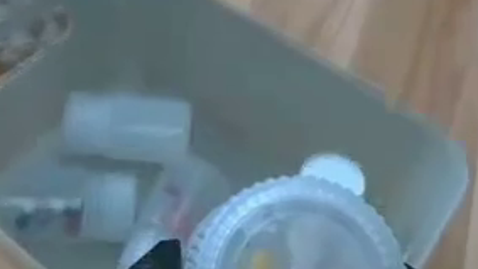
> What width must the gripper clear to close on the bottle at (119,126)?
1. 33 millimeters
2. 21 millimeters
1
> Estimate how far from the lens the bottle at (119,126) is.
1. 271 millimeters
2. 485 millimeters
1
